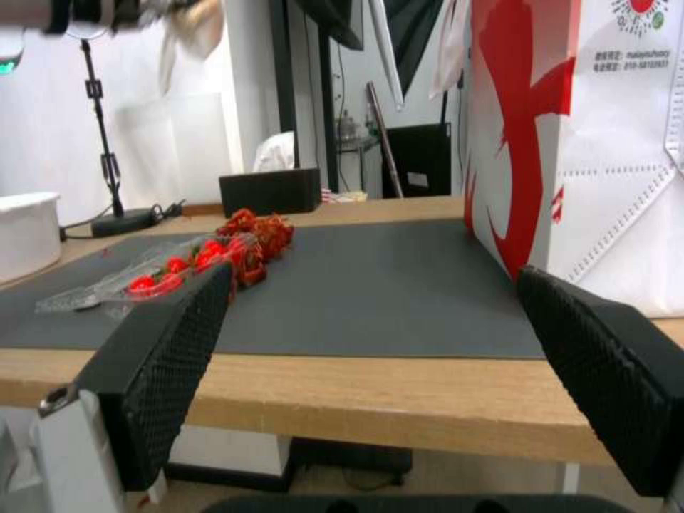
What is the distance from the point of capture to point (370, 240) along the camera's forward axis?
577 millimetres

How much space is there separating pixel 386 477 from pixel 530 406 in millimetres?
1109

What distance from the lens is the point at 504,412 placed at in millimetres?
220

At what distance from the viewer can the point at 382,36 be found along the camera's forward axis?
4.204 feet

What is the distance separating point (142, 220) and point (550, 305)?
3.101 ft

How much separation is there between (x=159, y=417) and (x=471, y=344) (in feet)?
0.846

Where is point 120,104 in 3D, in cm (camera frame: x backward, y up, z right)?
(-99.4, 33.0, -64.9)

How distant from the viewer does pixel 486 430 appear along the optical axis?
217mm

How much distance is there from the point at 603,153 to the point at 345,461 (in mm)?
1173

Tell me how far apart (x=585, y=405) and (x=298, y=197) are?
764 mm

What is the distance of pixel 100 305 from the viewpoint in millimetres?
439

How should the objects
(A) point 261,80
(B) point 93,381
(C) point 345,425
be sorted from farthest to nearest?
(A) point 261,80 → (C) point 345,425 → (B) point 93,381

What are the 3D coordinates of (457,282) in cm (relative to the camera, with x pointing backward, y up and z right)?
(-39.7, -2.2, 13.0)

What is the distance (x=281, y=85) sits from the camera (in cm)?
101.7

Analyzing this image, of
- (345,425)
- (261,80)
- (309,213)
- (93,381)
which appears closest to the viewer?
(93,381)

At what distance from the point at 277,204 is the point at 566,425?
0.715m

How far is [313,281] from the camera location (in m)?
0.450

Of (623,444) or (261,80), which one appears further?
(261,80)

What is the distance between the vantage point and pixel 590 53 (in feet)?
0.851

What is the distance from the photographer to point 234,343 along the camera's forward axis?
0.333 meters

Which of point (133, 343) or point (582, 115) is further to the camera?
point (582, 115)

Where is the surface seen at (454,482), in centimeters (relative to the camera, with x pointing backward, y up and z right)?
(-117.0, -57.4, 37.4)

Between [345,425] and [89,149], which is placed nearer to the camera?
[345,425]
